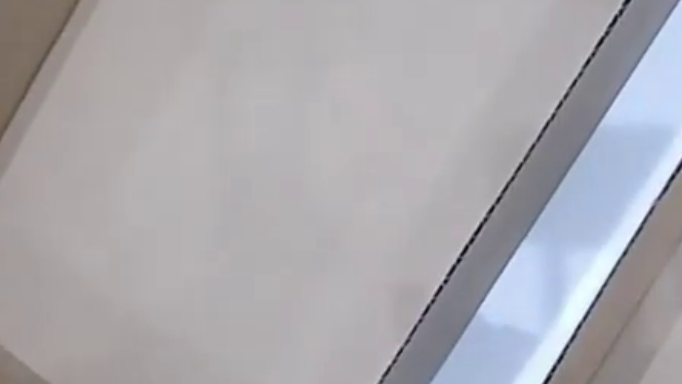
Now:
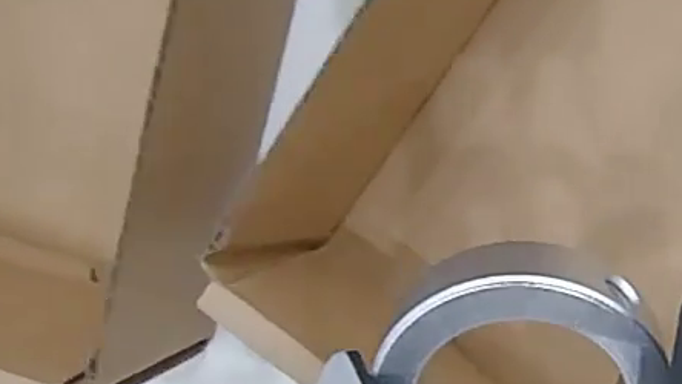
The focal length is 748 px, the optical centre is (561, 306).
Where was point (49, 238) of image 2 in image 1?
out of view
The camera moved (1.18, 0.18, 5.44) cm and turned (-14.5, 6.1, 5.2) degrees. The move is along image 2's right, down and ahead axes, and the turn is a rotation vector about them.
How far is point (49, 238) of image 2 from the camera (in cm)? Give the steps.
Same point in image 1: out of view, so can't triangulate
Depth ≈ 20.2 cm
